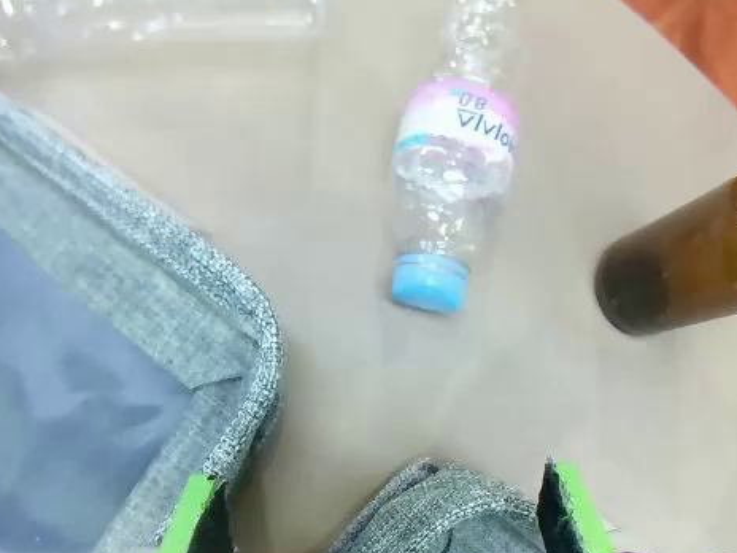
For this image, determine the depth of the basket seen at (416,525). Report lengths in m. Answer: 0.170 m
Estimate how far from the lens the spot at pixel (386,472) is. Report lengths in m. Answer: 0.252 m
The spot at pixel (483,467) and the spot at pixel (617,199): which one is nearer to the camera? Answer: The spot at pixel (483,467)
Estimate the distance from the camera to the spot at pixel (644,191). Report lengths in m. Answer: 0.309 m
depth from camera for the spot at pixel (496,410)
Report lengths in m. Answer: 0.267 m
What is the depth value of the spot at pixel (474,21)? Report lengths in m. Answer: 0.262 m
